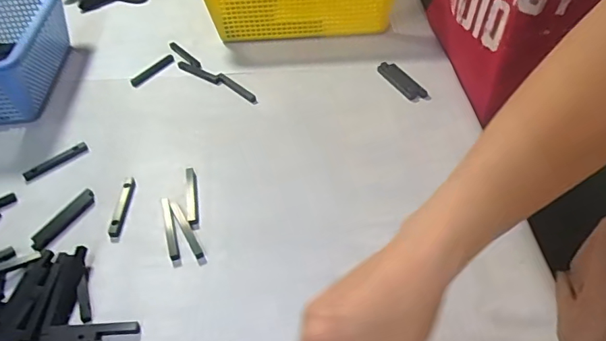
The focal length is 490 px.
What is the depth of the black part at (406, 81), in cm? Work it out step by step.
Endpoints: (381, 62), (425, 99)
Real span ~ 7.6 cm
Apparent span = sqrt((425 - 381)**2 + (99 - 62)**2) = 57 px
Distance from the camera = focal length * real span / apparent span = 490 * 7.6 / 57 = 65.3 cm
